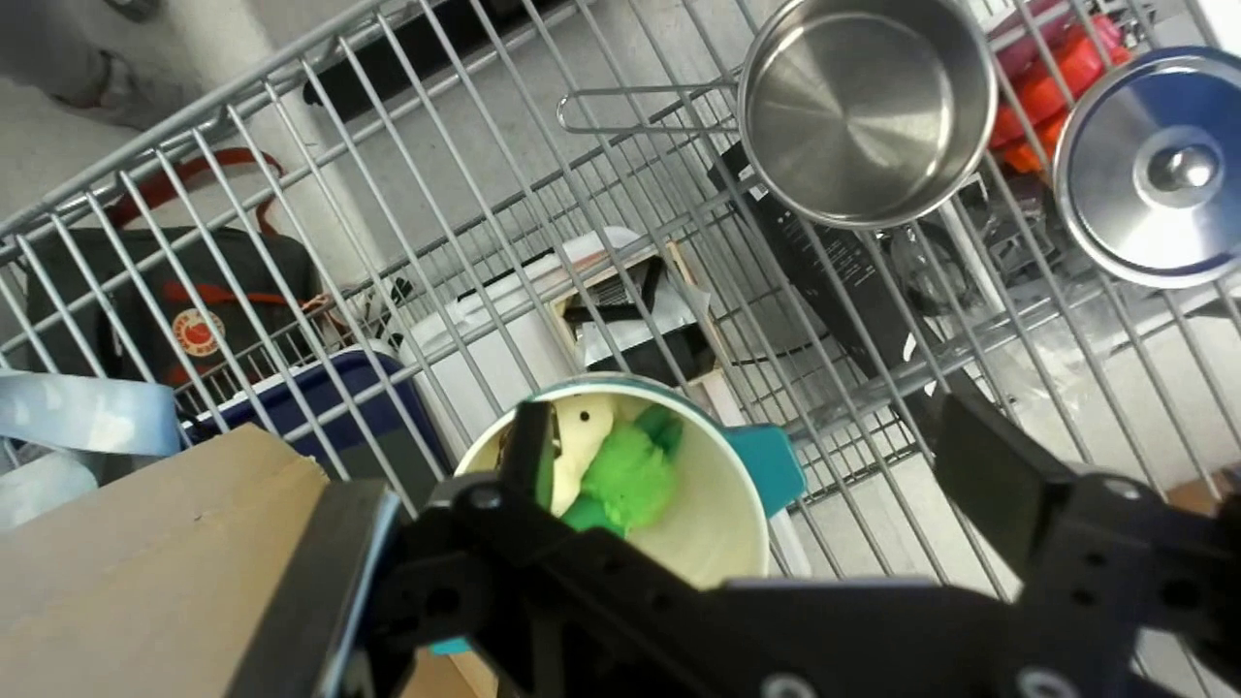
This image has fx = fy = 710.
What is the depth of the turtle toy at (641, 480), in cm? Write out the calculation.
Actual size ≈ 3.6 cm
Edges: (595, 453), (670, 497)
Size in pixels = √((670 - 595)² + (497 - 453)²) = 87 px
Distance = focal length · actual size / size in pixels = 710 · 3.6 / 87 = 29.4 cm
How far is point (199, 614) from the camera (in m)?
0.260
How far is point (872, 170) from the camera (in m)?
0.304
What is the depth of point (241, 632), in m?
0.267
